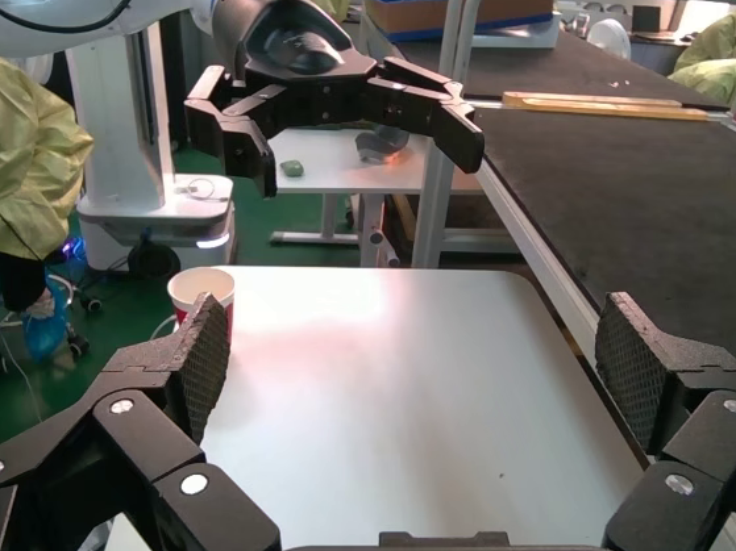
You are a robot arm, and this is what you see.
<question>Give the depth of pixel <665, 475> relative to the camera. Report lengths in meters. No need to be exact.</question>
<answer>0.08</answer>
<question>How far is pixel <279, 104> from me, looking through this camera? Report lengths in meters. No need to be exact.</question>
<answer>0.32</answer>
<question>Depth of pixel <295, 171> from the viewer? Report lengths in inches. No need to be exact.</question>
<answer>57</answer>
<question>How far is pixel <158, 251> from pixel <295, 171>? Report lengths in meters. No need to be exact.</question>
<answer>1.10</answer>
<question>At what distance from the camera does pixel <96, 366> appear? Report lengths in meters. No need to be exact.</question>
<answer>1.86</answer>
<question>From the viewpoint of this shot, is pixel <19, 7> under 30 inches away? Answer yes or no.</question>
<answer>Yes.</answer>
